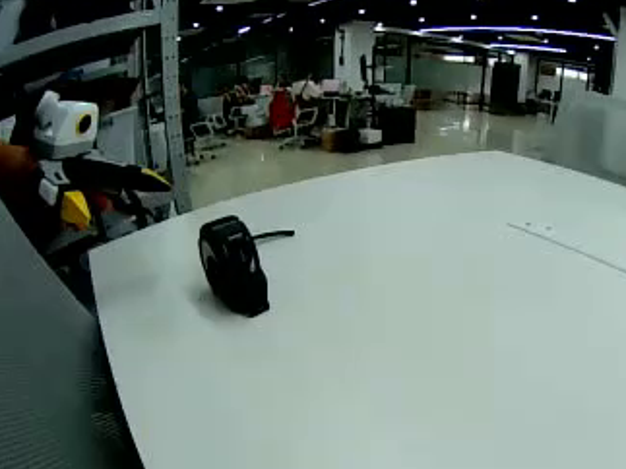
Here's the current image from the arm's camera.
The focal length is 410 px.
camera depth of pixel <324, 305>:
416 millimetres
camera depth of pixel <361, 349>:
341 millimetres
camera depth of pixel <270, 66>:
6435 millimetres
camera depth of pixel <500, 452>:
220 millimetres
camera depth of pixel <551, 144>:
1210 millimetres
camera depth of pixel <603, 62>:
4600 millimetres
